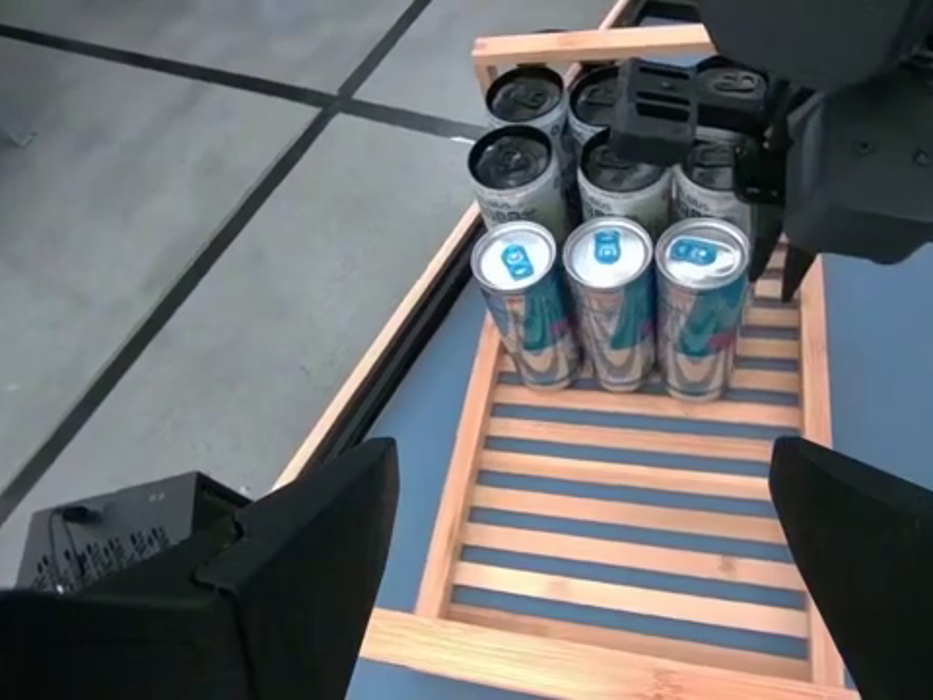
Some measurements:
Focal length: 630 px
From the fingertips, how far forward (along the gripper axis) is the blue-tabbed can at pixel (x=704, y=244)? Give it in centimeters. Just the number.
26

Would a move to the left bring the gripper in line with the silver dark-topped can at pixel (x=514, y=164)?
Yes

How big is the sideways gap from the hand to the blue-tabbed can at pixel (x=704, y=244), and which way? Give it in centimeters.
right 9

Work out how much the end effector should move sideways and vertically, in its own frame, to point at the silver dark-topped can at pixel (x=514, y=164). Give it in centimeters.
left 2, then up 3

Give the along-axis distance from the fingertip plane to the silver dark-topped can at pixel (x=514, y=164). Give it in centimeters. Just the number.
31

